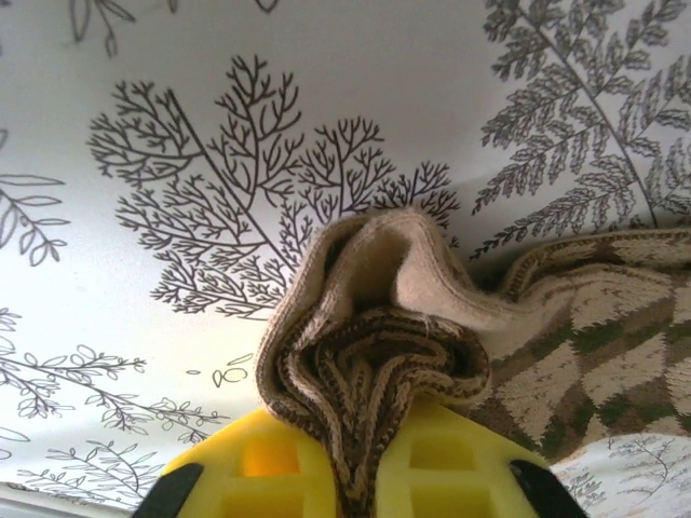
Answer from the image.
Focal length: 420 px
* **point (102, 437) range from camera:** 4.4 inches
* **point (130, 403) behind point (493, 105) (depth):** 1.4 inches
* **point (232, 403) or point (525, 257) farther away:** point (232, 403)
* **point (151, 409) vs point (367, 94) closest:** point (367, 94)
